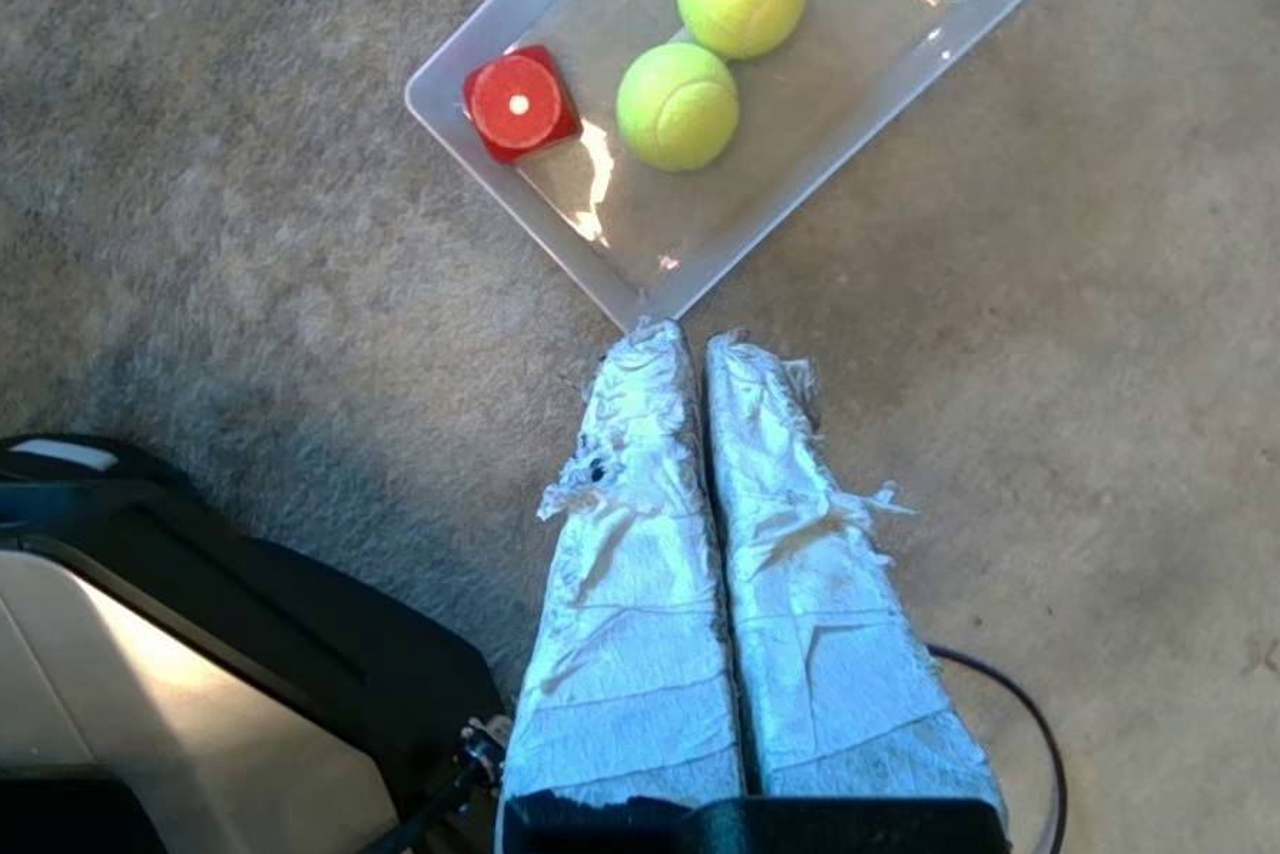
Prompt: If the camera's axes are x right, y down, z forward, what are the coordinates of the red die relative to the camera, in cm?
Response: (-5.1, -15.8, 47.6)

